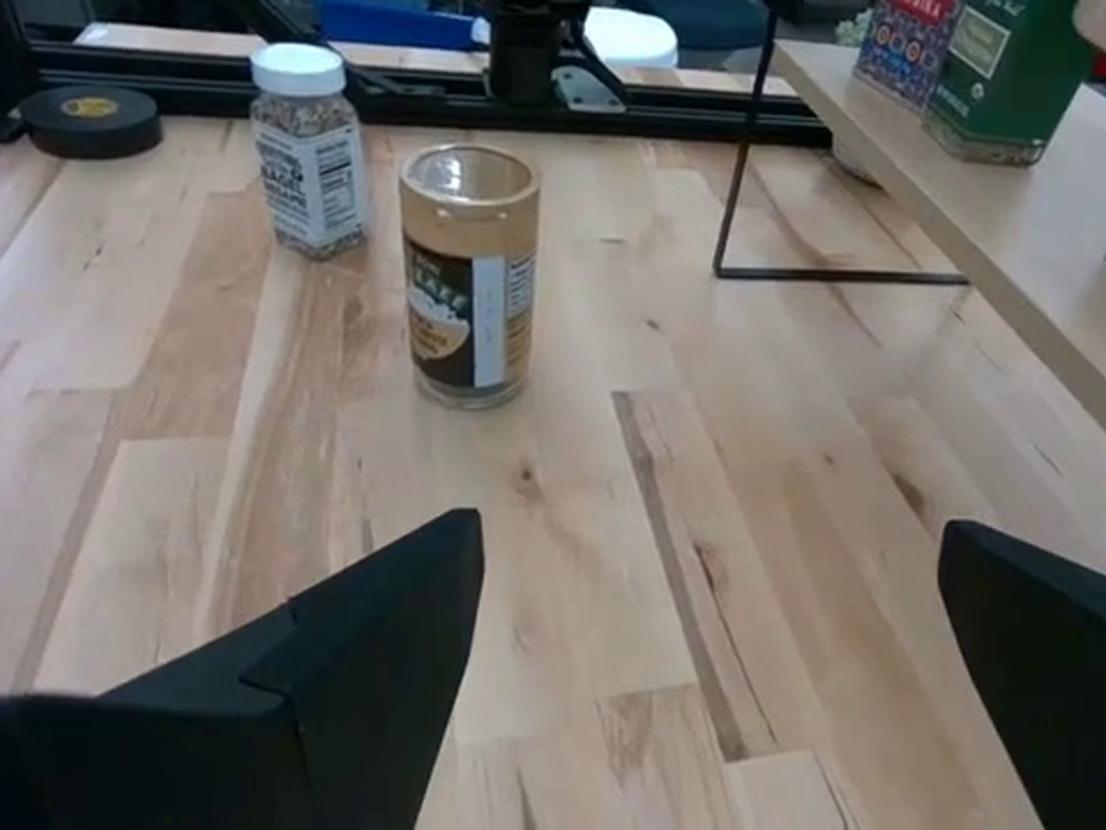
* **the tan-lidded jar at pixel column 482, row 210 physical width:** 5.5 cm
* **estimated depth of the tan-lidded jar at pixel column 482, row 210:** 29.9 cm
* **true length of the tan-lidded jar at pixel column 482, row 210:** 12.0 cm
